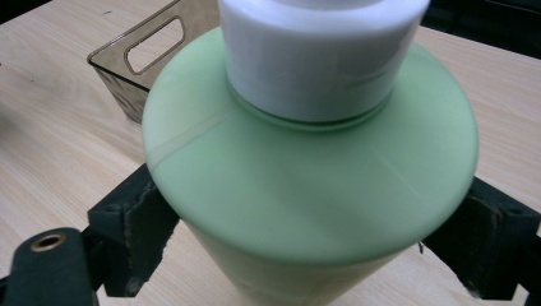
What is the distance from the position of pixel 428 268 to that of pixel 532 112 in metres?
0.23

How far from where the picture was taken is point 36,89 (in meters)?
0.34

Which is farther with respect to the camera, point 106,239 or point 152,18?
point 152,18

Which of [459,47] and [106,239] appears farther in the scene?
[459,47]

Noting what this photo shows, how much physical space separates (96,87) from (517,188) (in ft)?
1.52

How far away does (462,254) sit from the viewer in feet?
0.24

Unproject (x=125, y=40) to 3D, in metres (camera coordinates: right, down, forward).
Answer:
(-0.144, -0.113, 0.275)

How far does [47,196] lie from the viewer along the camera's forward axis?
0.835 ft

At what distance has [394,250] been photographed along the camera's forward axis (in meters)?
0.05

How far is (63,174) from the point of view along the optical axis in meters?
0.27

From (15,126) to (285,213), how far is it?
0.38 metres

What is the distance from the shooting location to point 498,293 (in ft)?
0.22

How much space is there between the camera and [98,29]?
1.363ft

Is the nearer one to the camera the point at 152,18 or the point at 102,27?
the point at 152,18

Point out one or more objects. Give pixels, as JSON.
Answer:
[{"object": "bottle", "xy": [306, 185]}]

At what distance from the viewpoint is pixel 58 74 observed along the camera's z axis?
35.7 cm

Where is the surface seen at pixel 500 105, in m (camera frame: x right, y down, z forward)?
(0.260, -0.054, 0.310)

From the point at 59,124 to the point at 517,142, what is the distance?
488 mm
